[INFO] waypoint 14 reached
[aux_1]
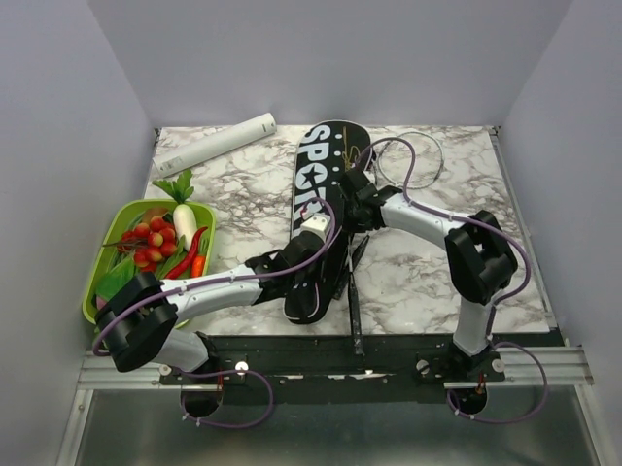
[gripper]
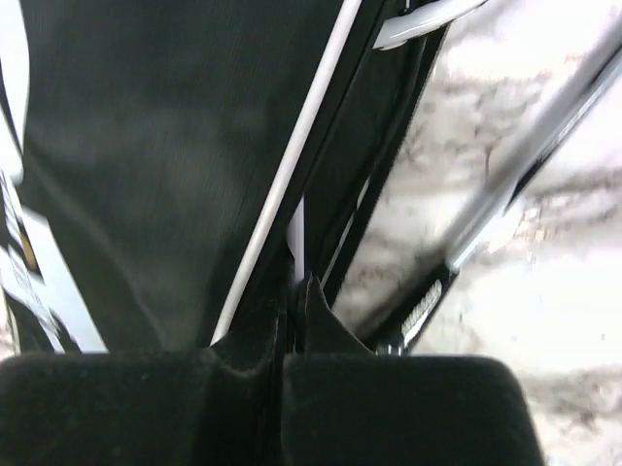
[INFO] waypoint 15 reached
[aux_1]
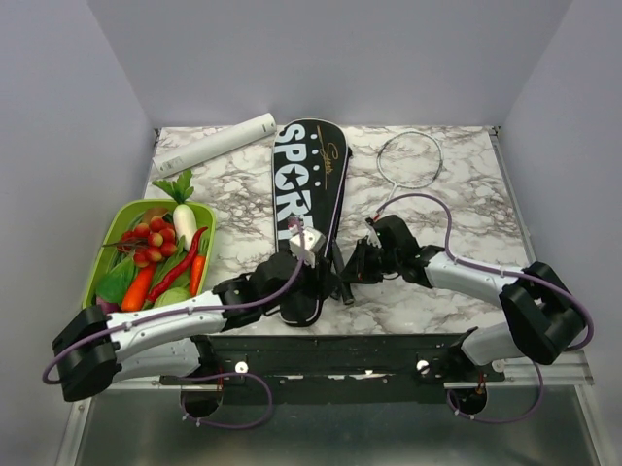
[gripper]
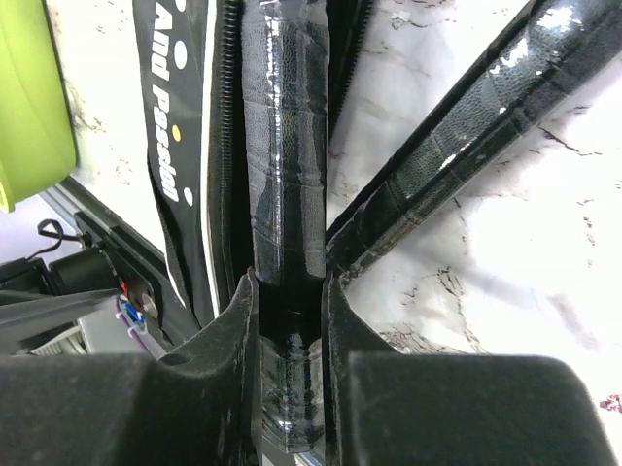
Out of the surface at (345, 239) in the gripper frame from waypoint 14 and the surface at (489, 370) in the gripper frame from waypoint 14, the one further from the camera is the surface at (345, 239) in the gripper frame from waypoint 14.
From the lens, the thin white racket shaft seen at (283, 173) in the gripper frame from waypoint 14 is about 11.2 cm away.
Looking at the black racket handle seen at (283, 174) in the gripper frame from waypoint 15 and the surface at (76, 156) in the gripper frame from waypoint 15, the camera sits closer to the black racket handle seen at (283, 174) in the gripper frame from waypoint 15.
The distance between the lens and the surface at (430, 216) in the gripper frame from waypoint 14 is 16.7 cm.
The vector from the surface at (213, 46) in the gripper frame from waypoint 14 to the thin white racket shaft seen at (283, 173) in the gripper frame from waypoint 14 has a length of 4.5 cm.
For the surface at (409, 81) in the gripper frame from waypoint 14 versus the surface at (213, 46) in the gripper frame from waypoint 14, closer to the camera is the surface at (213, 46) in the gripper frame from waypoint 14.
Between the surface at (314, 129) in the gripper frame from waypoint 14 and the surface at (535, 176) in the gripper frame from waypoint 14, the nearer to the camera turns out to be the surface at (314, 129) in the gripper frame from waypoint 14.
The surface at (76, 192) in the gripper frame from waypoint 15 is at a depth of 48.1 cm.
